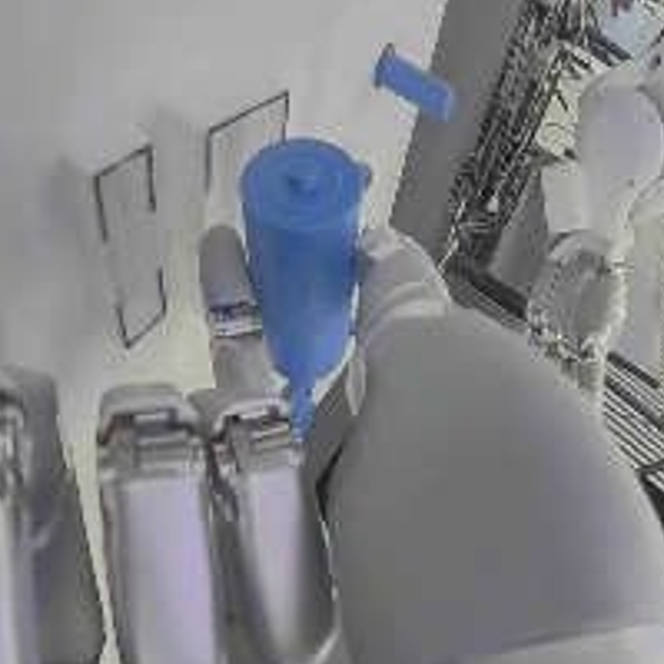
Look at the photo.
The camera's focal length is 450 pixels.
Seen from the camera, point <612, 164> lies at a depth of 29.9 cm.
Seen from the camera, point <64, 300> lies at a depth of 12.0 cm.
Seen from the camera, point <509, 257> lies at a depth of 85.0 cm.
Seen from the camera, point <423, 87> lies at a depth of 21.4 cm.
